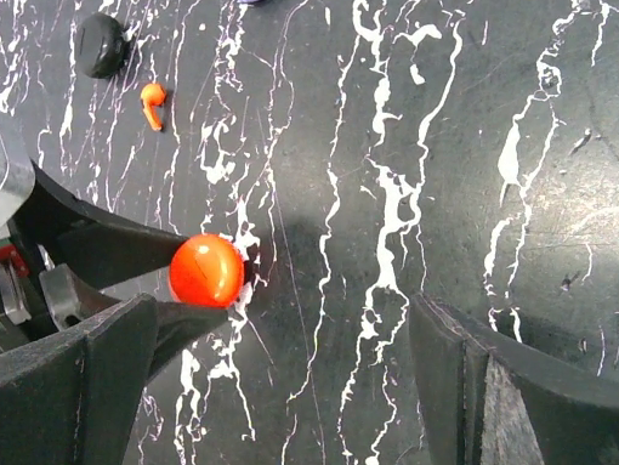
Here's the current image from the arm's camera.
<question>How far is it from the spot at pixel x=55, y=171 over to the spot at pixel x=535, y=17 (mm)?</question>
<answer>393</answer>
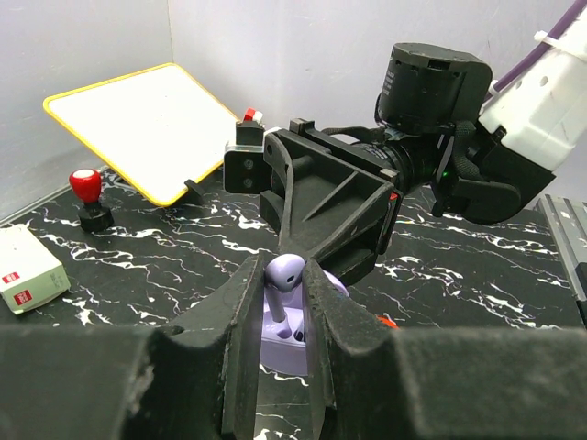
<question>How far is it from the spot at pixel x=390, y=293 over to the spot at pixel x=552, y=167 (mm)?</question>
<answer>207</answer>
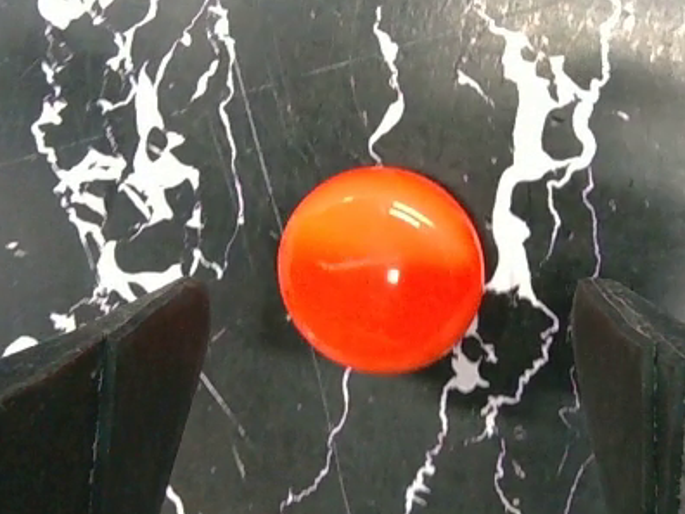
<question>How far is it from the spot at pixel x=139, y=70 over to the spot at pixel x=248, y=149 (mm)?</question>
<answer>37</answer>
